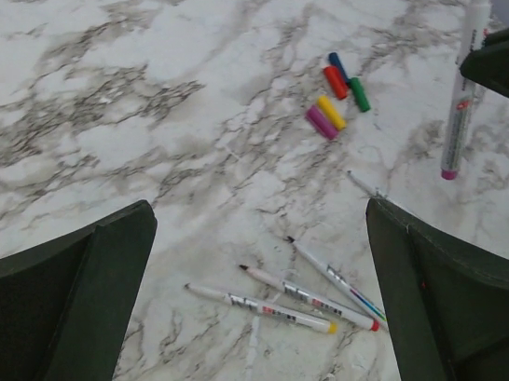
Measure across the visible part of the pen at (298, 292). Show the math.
Physical size ≈ 13.3 cm
Edges: (240, 267), (378, 327)
Size in the image = √((378 - 240)² + (327 - 267)²) = 150 px
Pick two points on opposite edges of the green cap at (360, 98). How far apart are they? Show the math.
Physical size ≈ 4.3 cm
Edges: (352, 77), (366, 111)
Size in the image = √((366 - 352)² + (111 - 77)²) = 37 px
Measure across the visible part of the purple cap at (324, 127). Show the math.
Physical size ≈ 3.8 cm
Edges: (309, 110), (333, 137)
Size in the image = √((333 - 309)² + (137 - 110)²) = 36 px
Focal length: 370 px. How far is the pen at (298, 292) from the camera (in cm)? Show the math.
Distance = focal length × physical size / size in the image = 370 × 13.3 / 150 = 32.8 cm
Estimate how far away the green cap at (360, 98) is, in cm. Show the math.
Distance = focal length × physical size / size in the image = 370 × 4.3 / 37 = 43.0 cm
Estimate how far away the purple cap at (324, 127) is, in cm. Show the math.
Distance = focal length × physical size / size in the image = 370 × 3.8 / 36 = 39.1 cm
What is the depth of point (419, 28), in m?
0.530
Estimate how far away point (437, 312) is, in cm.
8.7
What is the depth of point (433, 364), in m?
0.089
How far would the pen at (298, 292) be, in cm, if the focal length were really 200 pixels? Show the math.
Distance = focal length × physical size / size in the image = 200 × 13.3 / 150 = 17.7 cm
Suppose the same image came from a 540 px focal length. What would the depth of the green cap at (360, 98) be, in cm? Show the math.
Distance = focal length × physical size / size in the image = 540 × 4.3 / 37 = 62.8 cm
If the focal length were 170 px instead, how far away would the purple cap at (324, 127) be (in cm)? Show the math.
Distance = focal length × physical size / size in the image = 170 × 3.8 / 36 = 17.9 cm
